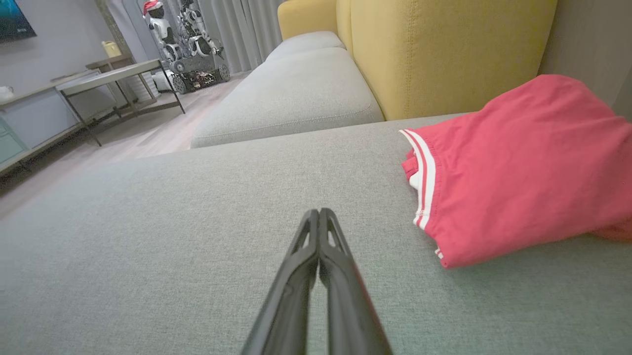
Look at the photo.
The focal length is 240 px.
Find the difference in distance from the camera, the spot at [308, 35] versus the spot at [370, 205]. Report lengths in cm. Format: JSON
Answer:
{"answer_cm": 200.3}
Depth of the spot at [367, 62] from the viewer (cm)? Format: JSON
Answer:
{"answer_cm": 87.3}
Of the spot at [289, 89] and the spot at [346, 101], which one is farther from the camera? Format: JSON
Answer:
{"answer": "spot at [289, 89]"}
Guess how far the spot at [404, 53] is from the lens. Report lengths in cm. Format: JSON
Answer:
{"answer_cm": 51.0}
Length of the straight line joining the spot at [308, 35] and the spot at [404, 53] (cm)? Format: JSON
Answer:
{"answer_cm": 215.5}
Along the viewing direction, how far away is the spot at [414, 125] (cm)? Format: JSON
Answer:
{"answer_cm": 41.7}
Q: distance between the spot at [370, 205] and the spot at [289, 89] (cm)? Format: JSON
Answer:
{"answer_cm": 63.9}
